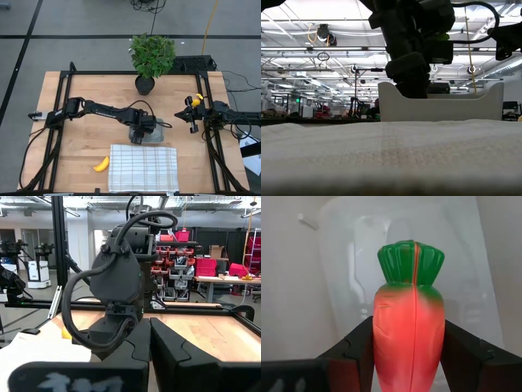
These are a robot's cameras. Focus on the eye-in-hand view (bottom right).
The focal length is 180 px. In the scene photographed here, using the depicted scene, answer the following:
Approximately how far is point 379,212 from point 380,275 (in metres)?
0.048

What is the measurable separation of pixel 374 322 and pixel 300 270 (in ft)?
0.214

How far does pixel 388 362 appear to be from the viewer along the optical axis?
0.262 feet

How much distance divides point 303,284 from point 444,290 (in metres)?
0.098

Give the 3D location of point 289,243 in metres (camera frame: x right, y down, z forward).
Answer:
(-0.063, -0.031, 0.109)

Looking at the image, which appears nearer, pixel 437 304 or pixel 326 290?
pixel 437 304

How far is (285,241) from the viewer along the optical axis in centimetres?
10.6

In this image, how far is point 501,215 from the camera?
0.341 ft

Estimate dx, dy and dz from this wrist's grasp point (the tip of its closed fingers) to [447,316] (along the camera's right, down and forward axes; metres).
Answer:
(0.031, -0.003, 0.023)

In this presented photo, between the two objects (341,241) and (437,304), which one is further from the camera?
(341,241)

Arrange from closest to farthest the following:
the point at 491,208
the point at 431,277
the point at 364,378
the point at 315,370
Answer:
1. the point at 315,370
2. the point at 364,378
3. the point at 431,277
4. the point at 491,208

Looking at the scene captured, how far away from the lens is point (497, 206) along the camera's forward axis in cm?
10.4

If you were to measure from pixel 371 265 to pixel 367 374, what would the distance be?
3.35 inches

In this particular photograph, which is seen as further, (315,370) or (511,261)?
(511,261)

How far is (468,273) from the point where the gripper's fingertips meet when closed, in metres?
0.061

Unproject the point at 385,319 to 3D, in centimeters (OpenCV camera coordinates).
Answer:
(-0.3, 1.2, 8.0)

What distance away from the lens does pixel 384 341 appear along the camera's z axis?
80mm

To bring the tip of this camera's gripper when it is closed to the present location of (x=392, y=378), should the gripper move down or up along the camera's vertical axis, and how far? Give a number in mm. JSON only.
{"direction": "down", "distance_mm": 19}

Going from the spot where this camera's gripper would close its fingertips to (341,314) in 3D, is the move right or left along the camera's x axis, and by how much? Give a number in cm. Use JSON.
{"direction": "left", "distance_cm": 5.1}

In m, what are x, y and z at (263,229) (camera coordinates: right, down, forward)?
(-0.067, -0.034, 0.091)

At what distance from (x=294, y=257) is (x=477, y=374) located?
11.6cm

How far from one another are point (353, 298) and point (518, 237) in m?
0.114

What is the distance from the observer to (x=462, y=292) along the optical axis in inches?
5.10

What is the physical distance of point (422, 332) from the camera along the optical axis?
0.078 metres

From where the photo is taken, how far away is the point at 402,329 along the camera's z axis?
78 mm

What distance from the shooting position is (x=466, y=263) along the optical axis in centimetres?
12.8

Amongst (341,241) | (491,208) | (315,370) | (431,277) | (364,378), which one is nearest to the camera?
(315,370)
